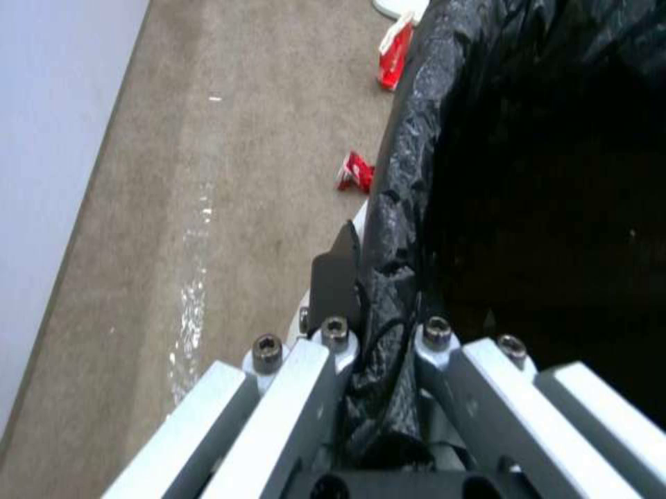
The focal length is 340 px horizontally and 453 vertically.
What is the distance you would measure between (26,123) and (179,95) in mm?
312

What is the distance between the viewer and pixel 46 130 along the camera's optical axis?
49.7 cm

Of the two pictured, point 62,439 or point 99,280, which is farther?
point 99,280

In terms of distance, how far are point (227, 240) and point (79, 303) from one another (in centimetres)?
22.8

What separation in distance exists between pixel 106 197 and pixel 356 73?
556 millimetres

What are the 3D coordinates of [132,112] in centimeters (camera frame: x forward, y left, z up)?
(70.3, 42.2, 21.5)

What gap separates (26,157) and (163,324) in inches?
9.82

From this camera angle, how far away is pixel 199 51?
2.646 ft

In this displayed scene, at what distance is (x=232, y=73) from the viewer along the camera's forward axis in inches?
30.51

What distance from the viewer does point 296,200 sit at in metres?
0.617

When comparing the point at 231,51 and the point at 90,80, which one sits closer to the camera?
the point at 90,80

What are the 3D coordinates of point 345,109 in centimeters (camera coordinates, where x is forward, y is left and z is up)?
(73.5, -2.5, 22.9)

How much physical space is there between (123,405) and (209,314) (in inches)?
5.46

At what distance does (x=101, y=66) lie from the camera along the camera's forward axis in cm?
64.6

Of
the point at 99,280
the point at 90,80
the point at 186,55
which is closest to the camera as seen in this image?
the point at 99,280

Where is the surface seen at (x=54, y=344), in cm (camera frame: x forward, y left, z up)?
(47.8, 40.1, -10.2)

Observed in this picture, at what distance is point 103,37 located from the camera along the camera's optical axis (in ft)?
2.160

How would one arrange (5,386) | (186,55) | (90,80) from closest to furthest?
(5,386), (90,80), (186,55)

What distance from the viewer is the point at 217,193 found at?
2.025 ft

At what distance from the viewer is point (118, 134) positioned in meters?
0.672

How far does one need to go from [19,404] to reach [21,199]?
202 mm

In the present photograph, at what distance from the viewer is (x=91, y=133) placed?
60.3cm

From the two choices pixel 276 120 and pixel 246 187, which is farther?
pixel 276 120
